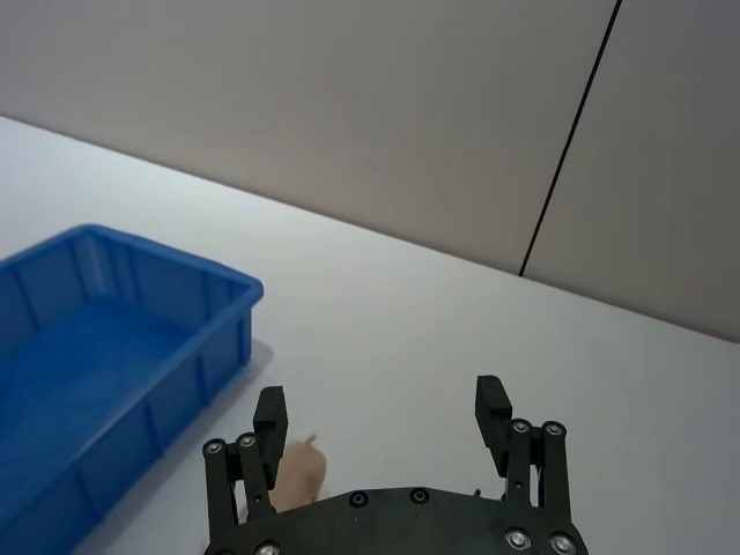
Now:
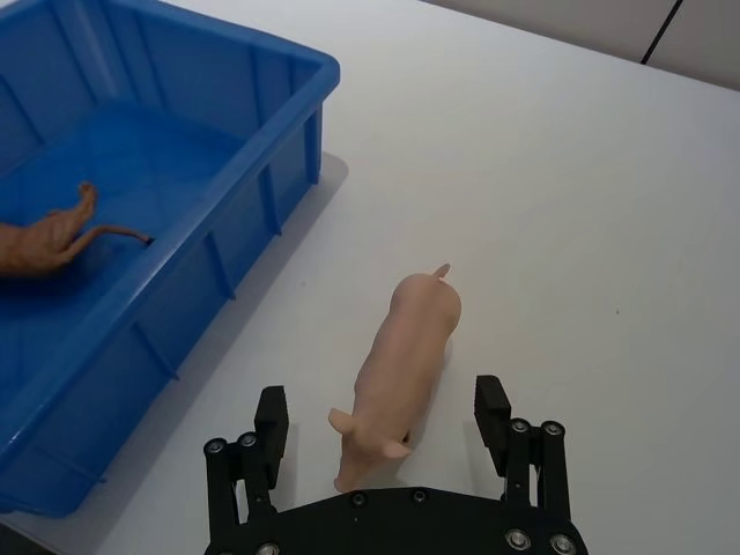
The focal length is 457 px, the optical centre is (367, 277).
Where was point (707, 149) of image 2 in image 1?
[559, 342]
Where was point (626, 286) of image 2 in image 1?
[480, 452]
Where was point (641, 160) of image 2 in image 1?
[507, 350]
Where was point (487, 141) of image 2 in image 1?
[387, 334]
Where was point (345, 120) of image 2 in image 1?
[278, 317]
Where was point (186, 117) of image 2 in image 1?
[154, 312]
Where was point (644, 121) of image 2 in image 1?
[513, 320]
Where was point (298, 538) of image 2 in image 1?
on the gripper
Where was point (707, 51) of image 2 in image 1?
[561, 268]
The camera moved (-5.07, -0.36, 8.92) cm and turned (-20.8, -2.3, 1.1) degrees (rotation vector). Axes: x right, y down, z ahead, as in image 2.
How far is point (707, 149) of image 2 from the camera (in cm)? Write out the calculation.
Same point in image 1: (559, 342)
Lens distortion: small
Without the rotation = (559, 342) rotated by (20.8, 2.3, -1.1) degrees = (584, 170)
Shift in x = 584 − 707 = -123 px
Pixels from centre = 584 − 367 = 217 px
Depth = (focal length × move right − pixels from centre × move ahead) / shift = (457 × (-5.07) − 217 × 8.92) / (-123) = (-2316.99 − 1935.64) / (-123) = -4252.63 / (-123) = 34.6 cm
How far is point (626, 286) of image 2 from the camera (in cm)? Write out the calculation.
Same point in image 1: (480, 452)
Lens distortion: small
Without the rotation = (480, 452) rotated by (20.8, 2.3, -1.1) degrees = (493, 277)
Shift in x = 493 − 626 = -133 px
Pixels from centre = 493 − 367 = 126 px
Depth = (focal length × move right − pixels from centre × move ahead) / shift = (457 × (-5.07) − 126 × 8.92) / (-133) = (-2316.99 − 1123.92) / (-133) = -3440.91 / (-133) = 25.9 cm
